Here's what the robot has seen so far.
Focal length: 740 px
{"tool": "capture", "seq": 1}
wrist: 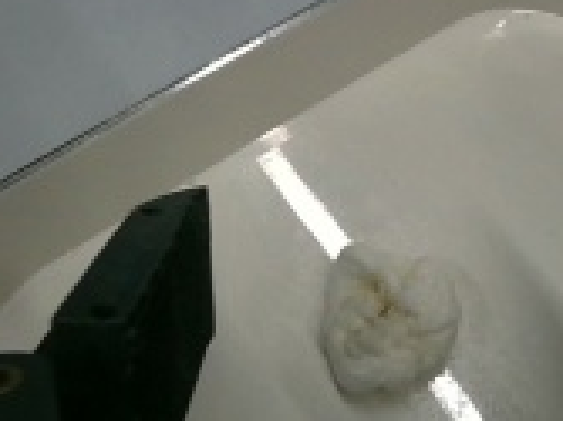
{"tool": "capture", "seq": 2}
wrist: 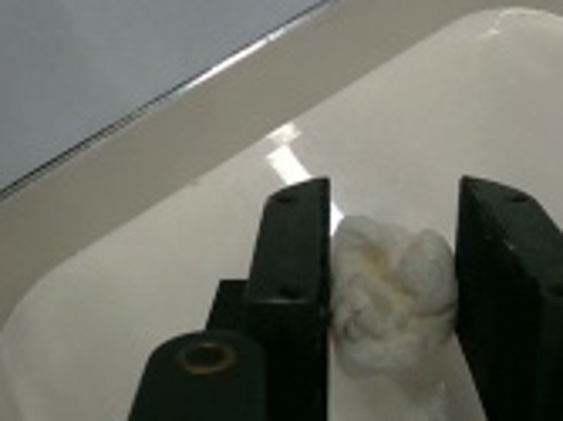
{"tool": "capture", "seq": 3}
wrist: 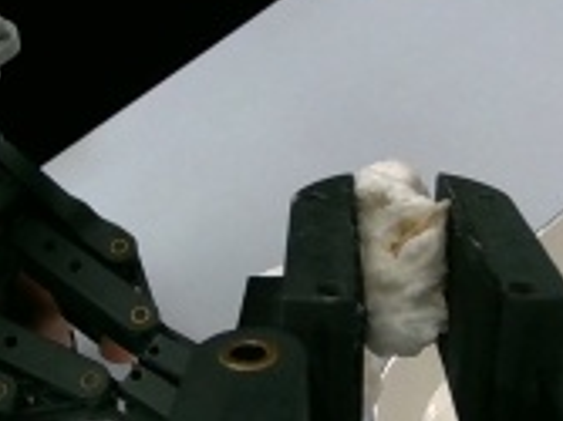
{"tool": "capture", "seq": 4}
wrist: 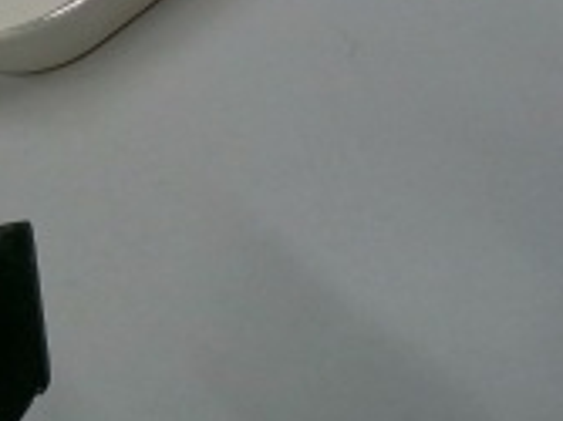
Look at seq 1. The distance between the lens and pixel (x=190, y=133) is 13.4 cm.
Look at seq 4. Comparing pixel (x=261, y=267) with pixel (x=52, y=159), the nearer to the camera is pixel (x=261, y=267).
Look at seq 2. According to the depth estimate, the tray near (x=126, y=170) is 13.6 cm from the camera.
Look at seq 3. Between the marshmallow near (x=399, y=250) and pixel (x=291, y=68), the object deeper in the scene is pixel (x=291, y=68).
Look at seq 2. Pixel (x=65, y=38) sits 16.8 cm from the camera.
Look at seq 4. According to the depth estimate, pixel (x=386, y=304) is 12.8 cm from the camera.
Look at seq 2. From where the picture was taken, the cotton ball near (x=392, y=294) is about 9.1 cm away.
